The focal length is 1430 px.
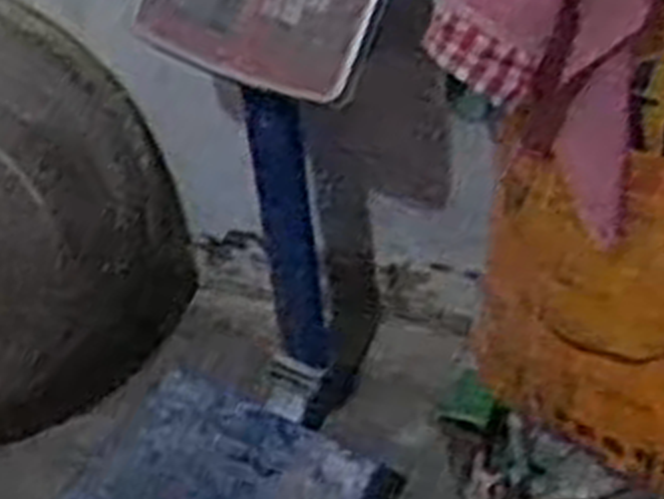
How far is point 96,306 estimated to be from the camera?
5.612ft

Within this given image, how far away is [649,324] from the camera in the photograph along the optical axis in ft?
3.72

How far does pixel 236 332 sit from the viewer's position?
180.7 cm

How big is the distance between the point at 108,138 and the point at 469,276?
45.7 cm

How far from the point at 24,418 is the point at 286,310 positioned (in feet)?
1.14

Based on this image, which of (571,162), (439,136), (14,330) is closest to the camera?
(571,162)

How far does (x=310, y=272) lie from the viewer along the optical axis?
174.9 cm

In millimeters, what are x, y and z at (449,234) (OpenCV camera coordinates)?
(137, -18, 1675)

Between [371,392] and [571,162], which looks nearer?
[571,162]

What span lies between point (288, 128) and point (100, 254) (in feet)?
1.00

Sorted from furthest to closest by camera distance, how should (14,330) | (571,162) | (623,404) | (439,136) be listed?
(14,330)
(439,136)
(623,404)
(571,162)

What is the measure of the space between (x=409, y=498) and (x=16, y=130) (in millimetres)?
585

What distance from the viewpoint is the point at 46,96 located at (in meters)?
1.59

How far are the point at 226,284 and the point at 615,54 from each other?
2.772 feet

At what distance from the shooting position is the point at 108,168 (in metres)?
1.66

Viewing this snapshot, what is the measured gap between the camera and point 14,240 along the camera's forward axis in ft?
5.29

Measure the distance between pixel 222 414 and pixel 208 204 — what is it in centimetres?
27.6

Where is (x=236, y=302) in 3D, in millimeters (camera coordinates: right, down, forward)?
(-120, 66, 1800)

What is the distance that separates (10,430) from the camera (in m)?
1.78

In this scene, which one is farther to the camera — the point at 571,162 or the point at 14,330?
the point at 14,330

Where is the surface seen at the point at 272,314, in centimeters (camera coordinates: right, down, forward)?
(-7.5, 8.1, 180.6)

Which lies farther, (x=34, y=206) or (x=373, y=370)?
(x=373, y=370)

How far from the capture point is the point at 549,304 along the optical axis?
3.994 feet
